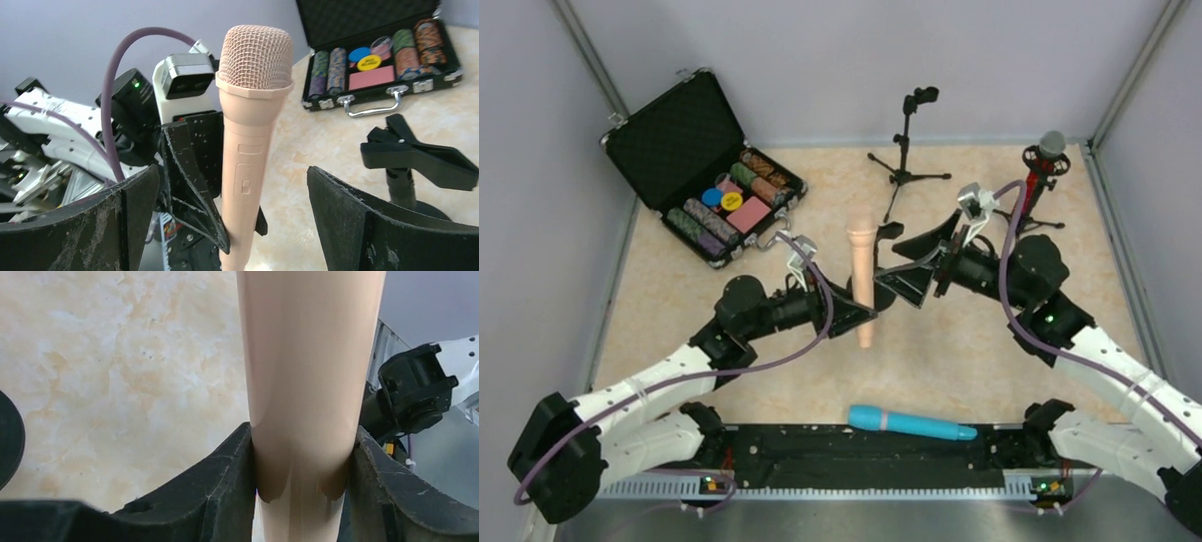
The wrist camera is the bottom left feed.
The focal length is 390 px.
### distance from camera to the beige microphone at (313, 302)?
3.0 in

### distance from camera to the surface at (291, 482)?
4.5 in

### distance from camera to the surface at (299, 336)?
3.2 in

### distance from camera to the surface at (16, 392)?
13.3 in

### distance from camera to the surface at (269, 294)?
3.1 in

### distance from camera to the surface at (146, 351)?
16.7 in

